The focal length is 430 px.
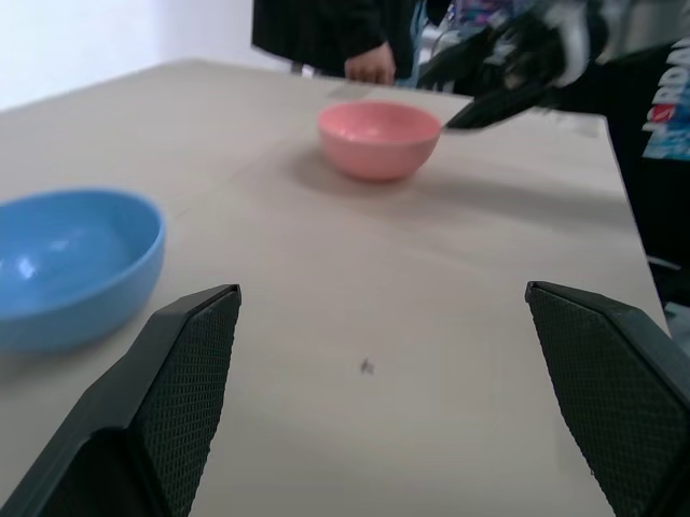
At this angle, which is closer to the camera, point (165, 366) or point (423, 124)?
point (165, 366)

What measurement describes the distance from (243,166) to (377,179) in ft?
0.51

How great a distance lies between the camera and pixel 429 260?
0.34 metres

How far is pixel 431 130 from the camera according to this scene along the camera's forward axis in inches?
17.96

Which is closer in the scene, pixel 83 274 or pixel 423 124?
pixel 83 274

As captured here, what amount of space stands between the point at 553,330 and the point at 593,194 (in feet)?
1.38

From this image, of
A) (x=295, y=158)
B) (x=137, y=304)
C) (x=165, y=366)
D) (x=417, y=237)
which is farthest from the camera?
(x=295, y=158)

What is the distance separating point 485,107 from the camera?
345mm

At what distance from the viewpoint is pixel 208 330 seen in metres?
0.08

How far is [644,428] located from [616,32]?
0.37m

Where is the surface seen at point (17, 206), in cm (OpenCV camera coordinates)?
(-24.2, -4.0, 30.9)

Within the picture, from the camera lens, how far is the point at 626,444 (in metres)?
0.07

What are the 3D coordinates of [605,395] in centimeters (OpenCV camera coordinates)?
(4.5, 2.3, 7.2)

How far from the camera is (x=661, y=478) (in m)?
0.06

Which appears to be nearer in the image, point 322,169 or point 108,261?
point 108,261

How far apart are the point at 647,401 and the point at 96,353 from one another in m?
0.28

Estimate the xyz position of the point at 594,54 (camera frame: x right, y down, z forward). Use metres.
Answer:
(0.195, -0.162, 0.329)

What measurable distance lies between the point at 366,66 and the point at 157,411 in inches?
35.62

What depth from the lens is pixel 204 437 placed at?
0.249 ft

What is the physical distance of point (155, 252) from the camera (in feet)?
0.85

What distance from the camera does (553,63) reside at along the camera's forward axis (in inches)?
12.65

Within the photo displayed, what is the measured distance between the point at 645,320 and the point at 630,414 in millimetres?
17

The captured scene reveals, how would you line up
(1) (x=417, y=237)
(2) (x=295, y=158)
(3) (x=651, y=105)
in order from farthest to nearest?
(3) (x=651, y=105) > (2) (x=295, y=158) > (1) (x=417, y=237)
